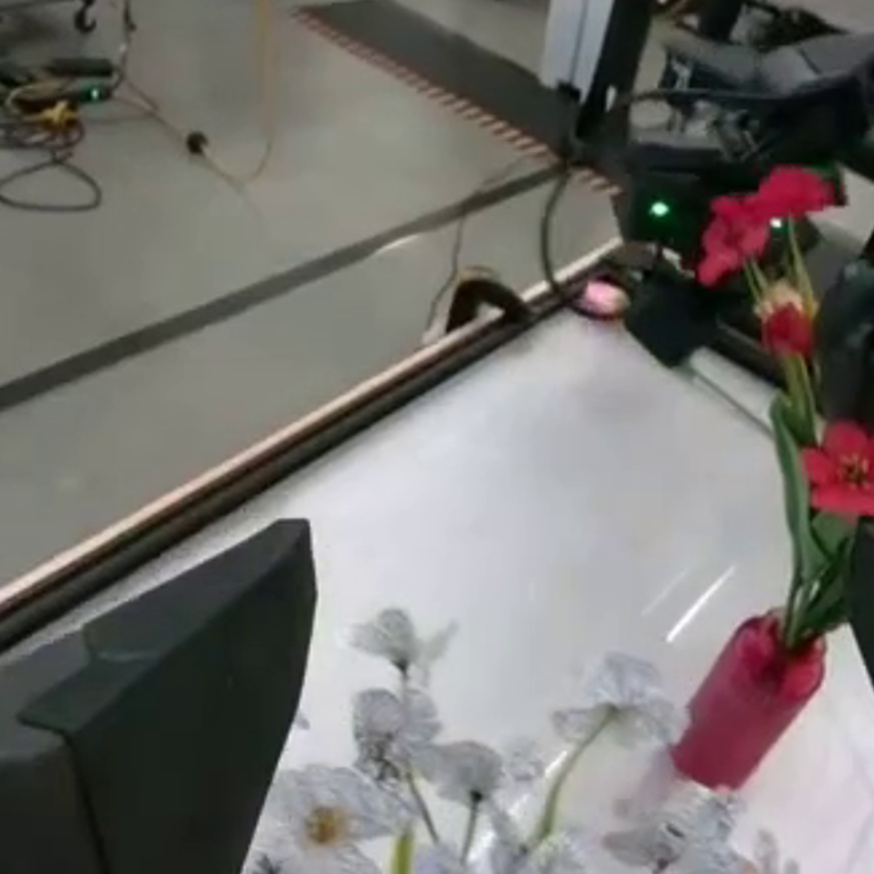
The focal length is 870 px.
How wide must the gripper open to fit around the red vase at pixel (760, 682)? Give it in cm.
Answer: 4.8 centimetres
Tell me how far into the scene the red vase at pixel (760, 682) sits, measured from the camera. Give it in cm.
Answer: 45.4 centimetres
